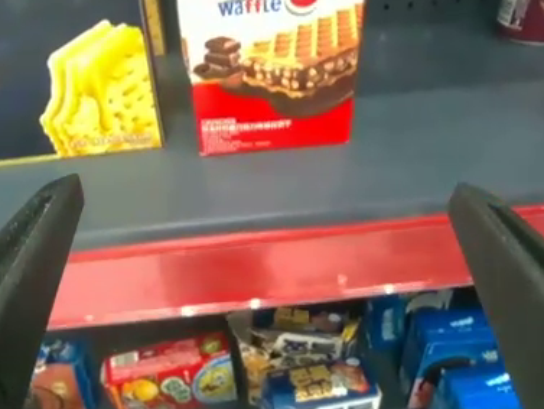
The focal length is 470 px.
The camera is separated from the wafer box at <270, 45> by 259 mm.
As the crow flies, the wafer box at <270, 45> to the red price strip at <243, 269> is 121 mm.
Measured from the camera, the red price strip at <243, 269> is 249 mm away.
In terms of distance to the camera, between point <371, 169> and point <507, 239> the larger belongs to point <371, 169>.
